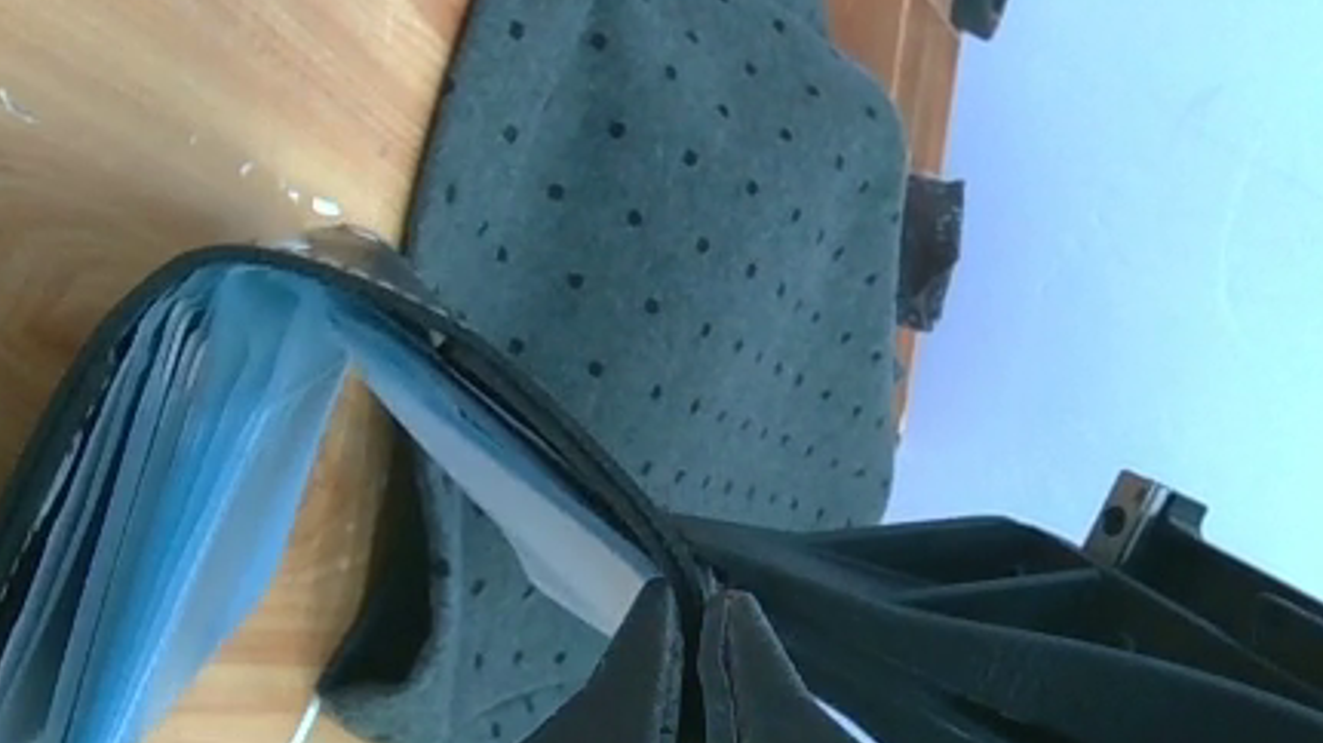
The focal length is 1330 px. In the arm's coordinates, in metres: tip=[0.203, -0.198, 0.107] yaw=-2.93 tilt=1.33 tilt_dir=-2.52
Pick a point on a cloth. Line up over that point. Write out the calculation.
Cloth: pixel (655, 228)
Going straight down, the gripper lands at: (57, 508)
Error right in the image ≈ 0.197 m
Error up in the image ≈ -0.021 m (measured in the arm's xy plane; from this camera angle, the point appears above the landing spot)
Image right, in the arm's axes = (cos(yaw), sin(yaw)) = (cos(-2.93), sin(-2.93)) = (-0.978, -0.210)
Image up, in the arm's axes = (-sin(yaw), cos(yaw)) = (0.210, -0.978)
Move = error right · image right + error up · image up = 0.197 · (-0.978, -0.210) + (-0.021) · (0.210, -0.978) = (-0.197, -0.021) m
Target = tip + move = (0.203, -0.198) + (-0.197, -0.021) = (0.006, -0.219) m
Distance to move = √((-0.197)² + (-0.021)²) = 0.198 m
Lined up before the move (within 0.02 m)? 0.198 ≥ 0.02, so no
